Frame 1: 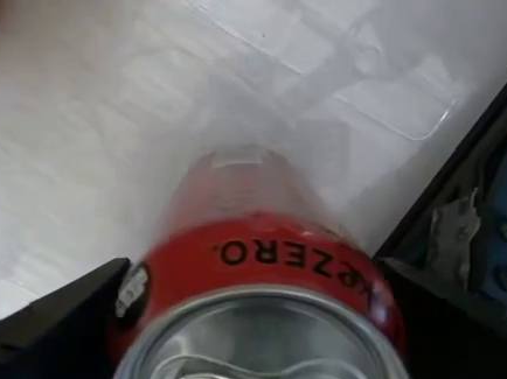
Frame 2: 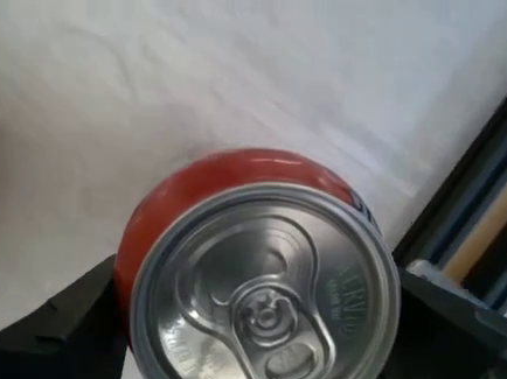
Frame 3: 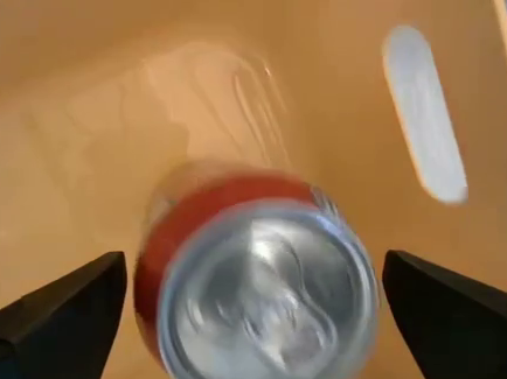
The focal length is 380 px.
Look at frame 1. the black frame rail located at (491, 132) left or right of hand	Right
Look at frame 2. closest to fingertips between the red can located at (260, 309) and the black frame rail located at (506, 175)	The red can
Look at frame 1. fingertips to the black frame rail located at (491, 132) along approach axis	65 millimeters
